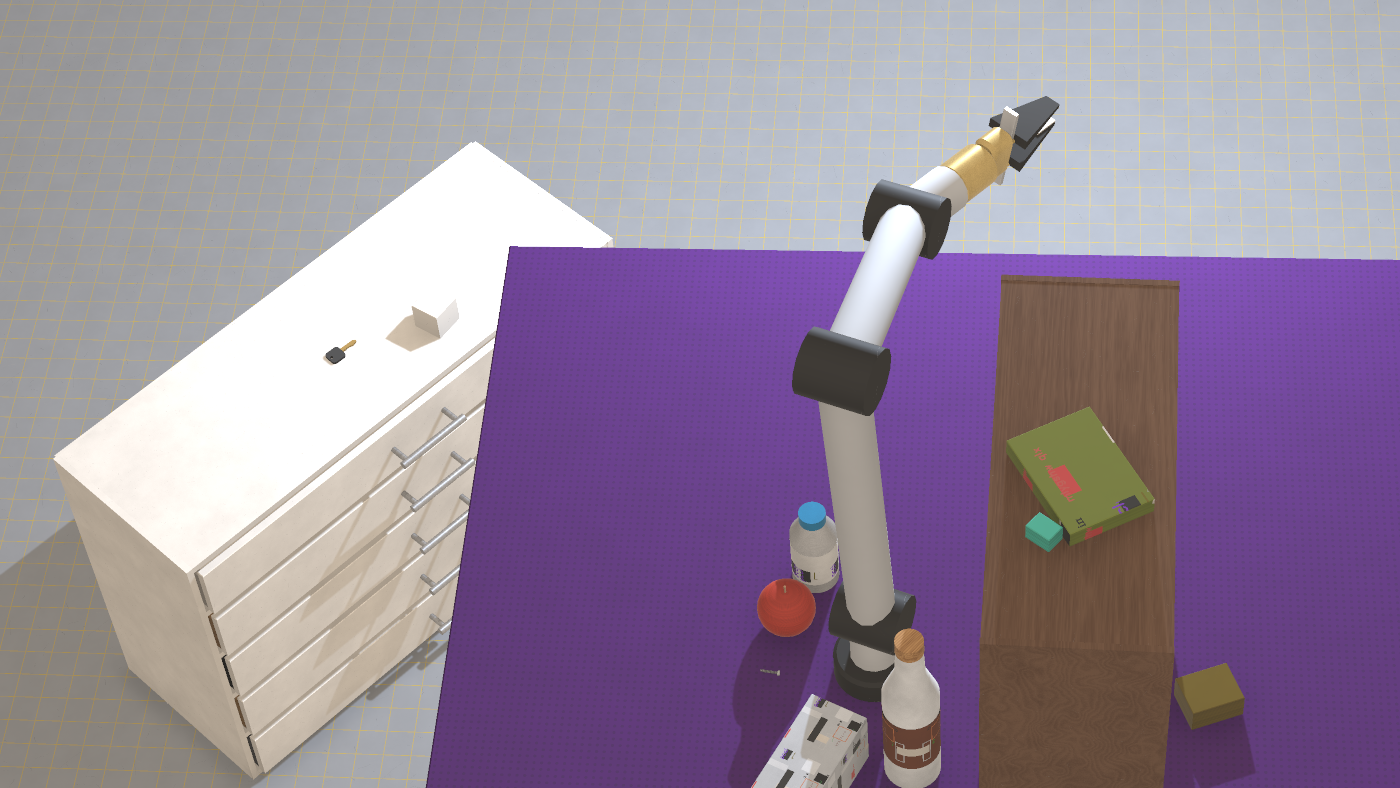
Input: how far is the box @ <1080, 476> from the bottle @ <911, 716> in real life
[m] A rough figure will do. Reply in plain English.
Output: The segment joining the bottle @ <911, 716> and the box @ <1080, 476> has a length of 0.4 meters.
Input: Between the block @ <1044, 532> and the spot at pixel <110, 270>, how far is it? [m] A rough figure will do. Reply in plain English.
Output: Straight-line distance, the spot at pixel <110, 270> to the block @ <1044, 532>: 2.4 meters.
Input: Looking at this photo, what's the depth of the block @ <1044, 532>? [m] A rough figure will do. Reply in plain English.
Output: The camera is separated from the block @ <1044, 532> by 3.0 meters.
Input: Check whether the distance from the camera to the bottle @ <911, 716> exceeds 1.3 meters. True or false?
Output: True
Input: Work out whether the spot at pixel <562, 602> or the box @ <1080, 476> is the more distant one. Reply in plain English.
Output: From the camera's viewpoint, the farther of the spot at pixel <562, 602> and the box @ <1080, 476> is the spot at pixel <562, 602>.
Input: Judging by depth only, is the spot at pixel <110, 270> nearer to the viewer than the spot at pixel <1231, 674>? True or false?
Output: False
